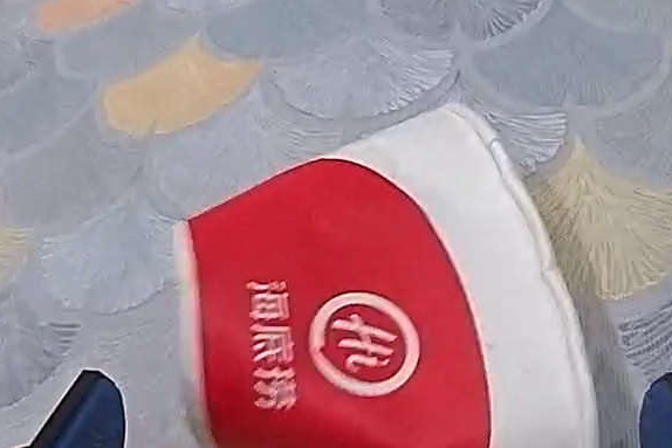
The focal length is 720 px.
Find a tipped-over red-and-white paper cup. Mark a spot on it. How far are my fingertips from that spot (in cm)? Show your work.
Where the fingertips would meet: at (395, 397), depth ≈ 12.9 cm
Tipped-over red-and-white paper cup: at (379, 322), depth ≈ 12.6 cm
Forward = object depth - fingertip depth = 12.6 - 12.9 = -0.3 cm
Right of the fingertips ≈ -0.3 cm
Down from the fingertips ≈ -1.5 cm
Total distance = √(forward² + right² + down²) = √((-0.3)² + (-0.3)² + (-1.5)²) = 1.6 cm
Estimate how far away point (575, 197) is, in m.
0.18
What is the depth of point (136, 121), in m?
0.23
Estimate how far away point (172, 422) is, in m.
0.16
